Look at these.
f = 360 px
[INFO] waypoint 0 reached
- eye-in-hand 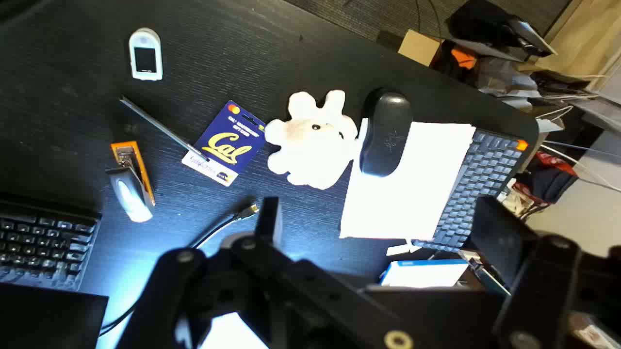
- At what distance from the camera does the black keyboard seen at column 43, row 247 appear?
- about 56.1 cm
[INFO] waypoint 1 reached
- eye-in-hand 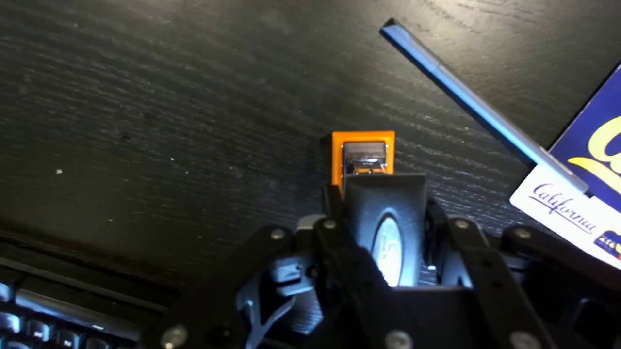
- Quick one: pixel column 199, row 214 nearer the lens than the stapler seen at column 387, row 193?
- no
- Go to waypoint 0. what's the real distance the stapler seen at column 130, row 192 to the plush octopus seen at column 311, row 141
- about 26.8 cm
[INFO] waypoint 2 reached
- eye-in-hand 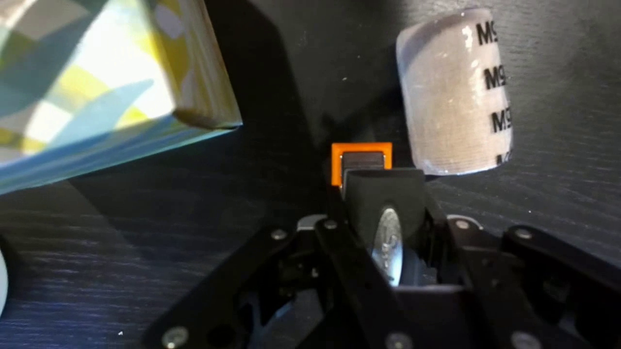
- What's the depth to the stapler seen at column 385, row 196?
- about 15.2 cm
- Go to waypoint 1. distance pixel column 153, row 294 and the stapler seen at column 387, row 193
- about 18.8 cm
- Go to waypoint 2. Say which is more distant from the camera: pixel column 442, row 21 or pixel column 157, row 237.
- pixel column 157, row 237
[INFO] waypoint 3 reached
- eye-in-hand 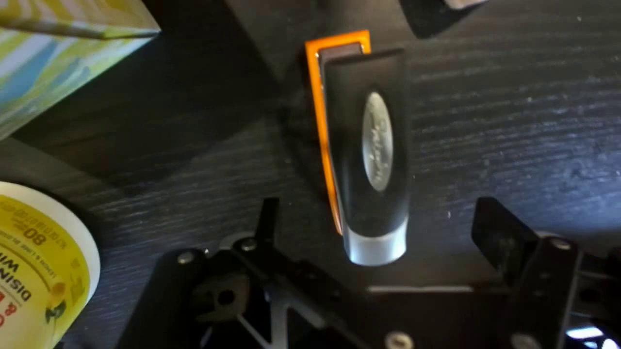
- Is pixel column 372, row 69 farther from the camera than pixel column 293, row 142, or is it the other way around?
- pixel column 293, row 142
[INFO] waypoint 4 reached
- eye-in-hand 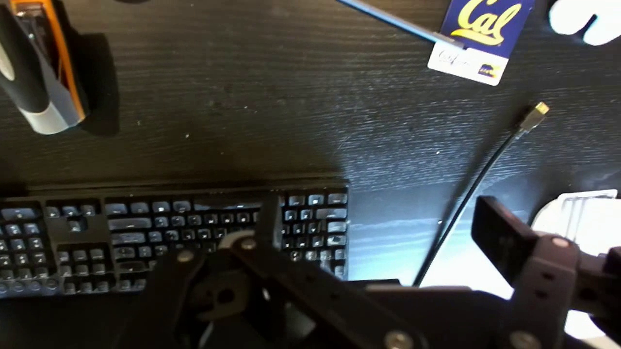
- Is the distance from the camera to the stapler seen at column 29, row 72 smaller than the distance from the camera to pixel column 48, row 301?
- yes
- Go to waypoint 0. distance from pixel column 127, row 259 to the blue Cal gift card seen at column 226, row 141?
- about 30.5 cm
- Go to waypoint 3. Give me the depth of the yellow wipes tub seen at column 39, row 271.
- about 17.8 cm
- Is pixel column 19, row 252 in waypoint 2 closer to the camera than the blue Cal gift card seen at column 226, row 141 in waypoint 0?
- yes
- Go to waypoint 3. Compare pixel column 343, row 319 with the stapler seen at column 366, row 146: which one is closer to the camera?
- pixel column 343, row 319
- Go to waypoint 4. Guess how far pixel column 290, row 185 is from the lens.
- about 44.1 cm
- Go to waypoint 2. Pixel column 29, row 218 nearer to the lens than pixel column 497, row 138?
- no
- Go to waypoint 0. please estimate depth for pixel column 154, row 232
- about 64.8 cm
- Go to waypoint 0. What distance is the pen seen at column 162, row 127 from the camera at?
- about 54.1 cm
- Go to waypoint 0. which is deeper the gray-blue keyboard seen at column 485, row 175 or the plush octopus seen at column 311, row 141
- the gray-blue keyboard
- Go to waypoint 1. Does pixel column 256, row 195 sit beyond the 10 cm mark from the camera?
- yes
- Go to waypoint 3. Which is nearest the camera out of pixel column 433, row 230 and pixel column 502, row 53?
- pixel column 502, row 53
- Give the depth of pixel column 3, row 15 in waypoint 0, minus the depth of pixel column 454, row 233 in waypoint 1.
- 30.0 cm
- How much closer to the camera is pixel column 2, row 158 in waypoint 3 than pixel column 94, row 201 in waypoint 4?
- 20.1 cm
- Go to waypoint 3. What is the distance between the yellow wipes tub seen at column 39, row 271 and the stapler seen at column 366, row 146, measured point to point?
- about 17.3 cm
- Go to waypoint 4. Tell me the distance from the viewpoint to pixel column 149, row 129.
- about 40.6 cm
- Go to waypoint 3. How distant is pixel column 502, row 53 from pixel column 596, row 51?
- about 5.9 cm
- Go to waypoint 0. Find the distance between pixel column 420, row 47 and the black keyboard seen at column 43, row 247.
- about 127.1 cm
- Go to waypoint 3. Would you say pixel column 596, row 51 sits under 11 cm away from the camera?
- no
